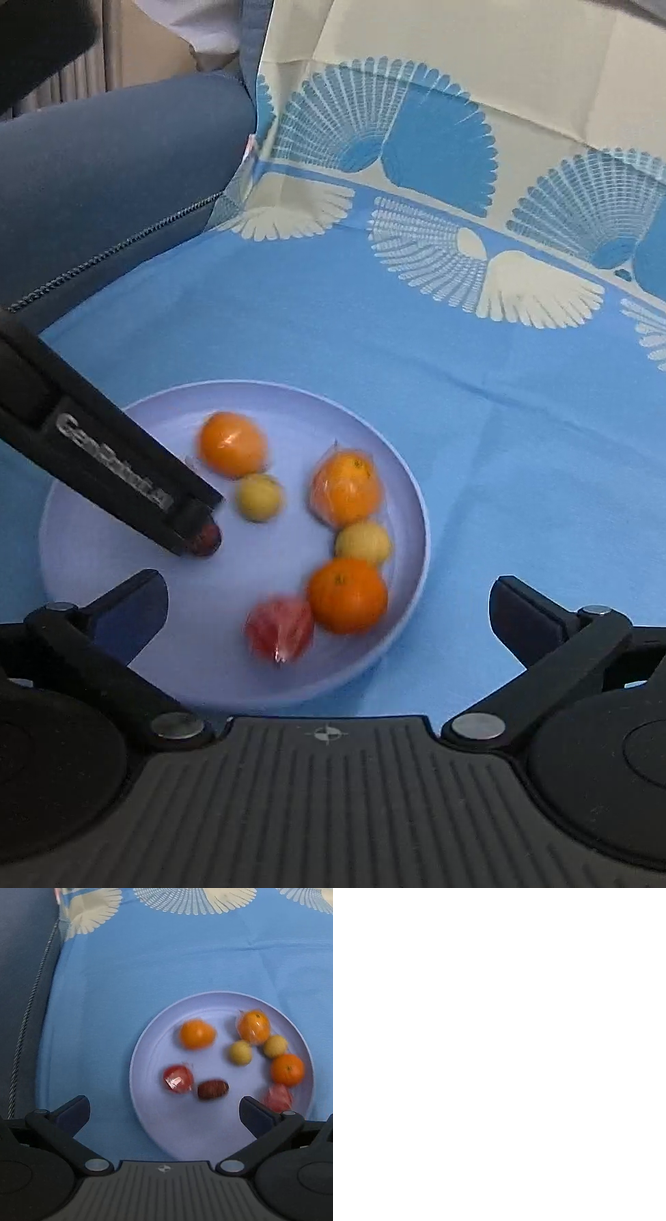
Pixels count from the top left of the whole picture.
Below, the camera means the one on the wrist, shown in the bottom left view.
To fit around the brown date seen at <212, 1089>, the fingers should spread 0.020 m.
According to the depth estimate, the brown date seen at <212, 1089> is 0.223 m from the camera.
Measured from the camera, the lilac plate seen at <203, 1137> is 0.216 m away.
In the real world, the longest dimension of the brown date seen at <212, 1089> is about 0.032 m.
